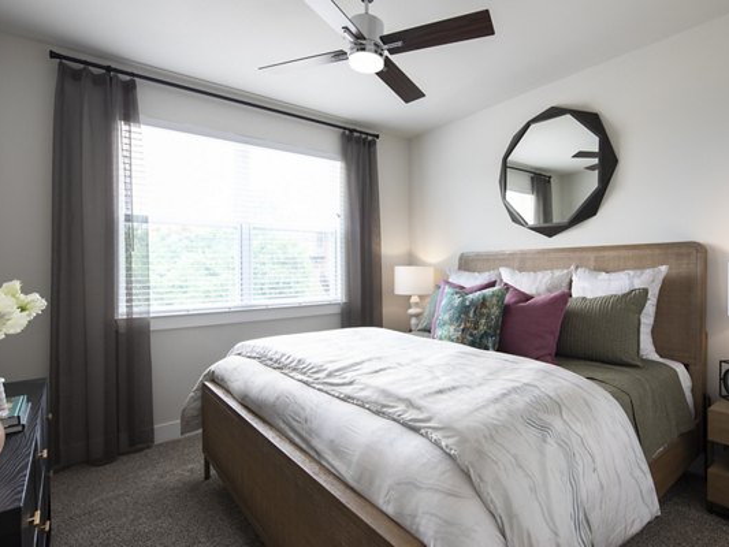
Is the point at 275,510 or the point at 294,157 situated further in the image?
the point at 294,157

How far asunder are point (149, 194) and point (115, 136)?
420mm

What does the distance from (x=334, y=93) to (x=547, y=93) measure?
1667mm

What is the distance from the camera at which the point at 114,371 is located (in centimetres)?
262

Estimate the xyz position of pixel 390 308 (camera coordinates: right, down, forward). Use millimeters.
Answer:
(283, 372, 4160)

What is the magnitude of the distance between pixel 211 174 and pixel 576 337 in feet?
9.29

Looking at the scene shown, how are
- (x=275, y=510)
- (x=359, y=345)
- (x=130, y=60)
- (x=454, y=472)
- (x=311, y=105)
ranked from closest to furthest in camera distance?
(x=454, y=472) → (x=275, y=510) → (x=359, y=345) → (x=130, y=60) → (x=311, y=105)

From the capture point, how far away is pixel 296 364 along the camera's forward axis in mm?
1848

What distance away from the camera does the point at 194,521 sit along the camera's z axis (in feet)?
6.40

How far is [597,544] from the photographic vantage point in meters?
1.15

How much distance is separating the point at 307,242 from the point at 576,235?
2.24 metres

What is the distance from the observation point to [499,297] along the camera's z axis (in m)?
2.22

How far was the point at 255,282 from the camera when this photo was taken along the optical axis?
3332 millimetres

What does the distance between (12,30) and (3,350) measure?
1905mm

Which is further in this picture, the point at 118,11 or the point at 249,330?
the point at 249,330

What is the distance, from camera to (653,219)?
241 cm

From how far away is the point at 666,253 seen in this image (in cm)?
229

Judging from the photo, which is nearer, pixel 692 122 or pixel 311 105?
pixel 692 122

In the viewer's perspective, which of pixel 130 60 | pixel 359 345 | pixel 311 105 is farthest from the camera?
pixel 311 105

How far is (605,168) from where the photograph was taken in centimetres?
260

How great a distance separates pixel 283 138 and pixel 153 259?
4.80 feet

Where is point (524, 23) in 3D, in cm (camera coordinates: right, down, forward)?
(92, -143, 221)

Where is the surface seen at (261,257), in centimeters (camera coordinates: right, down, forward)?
(-87, -13, 337)
